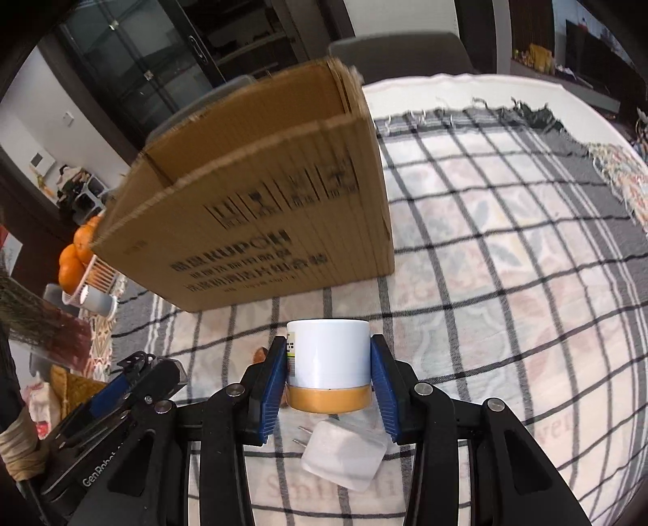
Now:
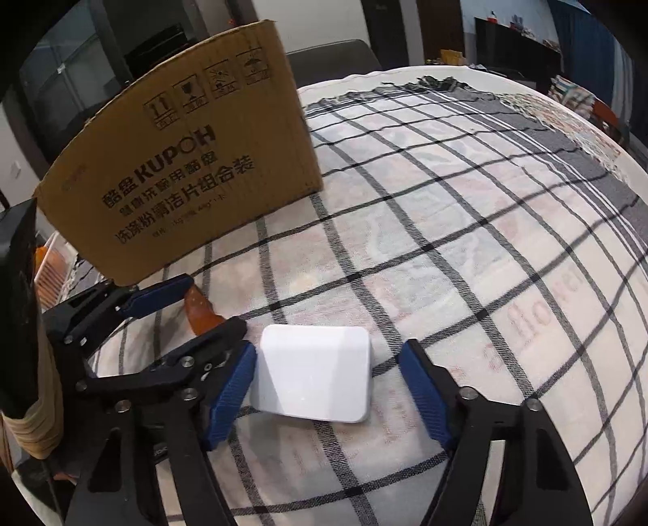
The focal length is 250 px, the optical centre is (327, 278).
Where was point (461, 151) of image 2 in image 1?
[536, 251]
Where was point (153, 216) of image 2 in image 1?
[224, 281]
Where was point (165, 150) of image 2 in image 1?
[236, 244]
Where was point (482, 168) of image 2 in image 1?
[547, 283]
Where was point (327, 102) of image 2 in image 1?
[412, 120]
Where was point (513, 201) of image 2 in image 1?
[556, 336]
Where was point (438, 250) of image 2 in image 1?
[467, 379]
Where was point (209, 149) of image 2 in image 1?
[283, 247]
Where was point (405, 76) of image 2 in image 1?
[498, 89]
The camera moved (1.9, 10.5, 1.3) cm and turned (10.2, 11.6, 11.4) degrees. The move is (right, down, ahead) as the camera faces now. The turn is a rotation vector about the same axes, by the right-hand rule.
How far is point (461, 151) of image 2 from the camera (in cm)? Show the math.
Same point in image 1: (536, 251)
Lens distortion: too large to triangulate
Depth by eye: about 20.8 cm
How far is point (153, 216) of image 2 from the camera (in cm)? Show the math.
Same point in image 1: (224, 281)
Lens distortion: too large to triangulate
Depth by eye: about 15.8 cm
